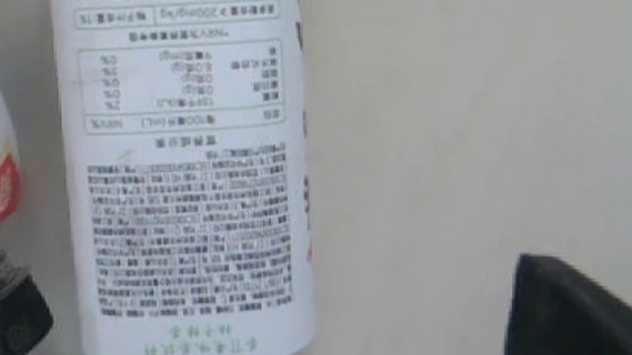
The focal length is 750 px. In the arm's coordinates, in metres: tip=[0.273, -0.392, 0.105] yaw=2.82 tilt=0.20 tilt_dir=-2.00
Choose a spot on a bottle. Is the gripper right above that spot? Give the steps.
Bottle: pixel (182, 122)
Going straight down, the gripper lands at: (257, 201)
Error right in the picture: about -0.017 m
Error up in the picture: about 0.019 m
Picture right, in the arm's axes = (cos(yaw), sin(yaw)) = (cos(2.82), sin(2.82)) = (-0.949, 0.316)
Picture up, in the arm's axes = (-sin(yaw), cos(yaw)) = (-0.316, -0.949)
Move = error right * picture right + error up * picture up = -0.017 * (-0.949, 0.316) + 0.019 * (-0.316, -0.949) = (0.010, -0.023) m
New position = tip + move = (0.273, -0.392) + (0.010, -0.023) = (0.283, -0.415) m
Distance to move = sqrt(0.010^2 + (-0.023)^2) = 0.025 m
Lined up (within 0.02 m)? 0.025 >= 0.02, so no
